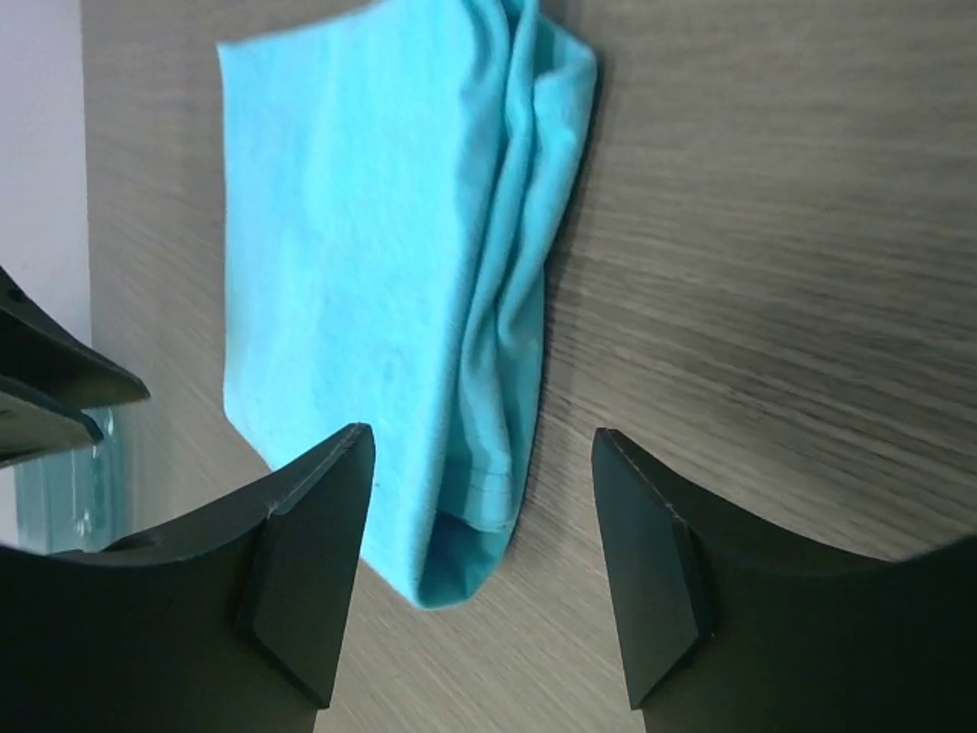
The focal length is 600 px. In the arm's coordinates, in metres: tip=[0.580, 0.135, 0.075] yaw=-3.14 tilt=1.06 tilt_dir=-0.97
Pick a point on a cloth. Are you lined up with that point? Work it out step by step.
Cloth: at (405, 136)
Going straight down, the gripper lands at: (603, 415)
Gap right in the image ≈ -0.068 m
Gap up in the image ≈ 0.093 m
Image right, in the arm's axes = (cos(yaw), sin(yaw)) = (cos(-3.14), sin(-3.14)) = (-1.000, -0.002)
Image up, in the arm's axes = (-sin(yaw), cos(yaw)) = (0.002, -1.000)
Move = gap right × image right + gap up × image up = -0.068 × (-1.000, -0.002) + 0.093 × (0.002, -1.000) = (0.068, -0.093) m
Goal = tip + move = (0.580, 0.135) + (0.068, -0.093) = (0.648, 0.042) m
Distance to move = √(0.068² + (-0.093)²) = 0.115 m
Lined up (within 0.02 m)? 0.115 ≥ 0.02, so no
